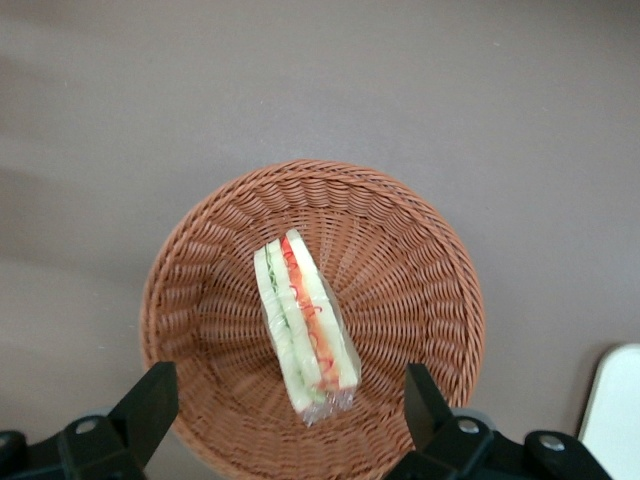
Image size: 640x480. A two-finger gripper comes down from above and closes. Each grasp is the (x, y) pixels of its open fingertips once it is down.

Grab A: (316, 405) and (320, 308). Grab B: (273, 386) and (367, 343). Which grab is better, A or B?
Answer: B

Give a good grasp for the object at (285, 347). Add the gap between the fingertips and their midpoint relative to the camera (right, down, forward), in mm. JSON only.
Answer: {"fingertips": [[267, 351], [340, 301]], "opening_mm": 65, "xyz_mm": [-14, 60, 287]}

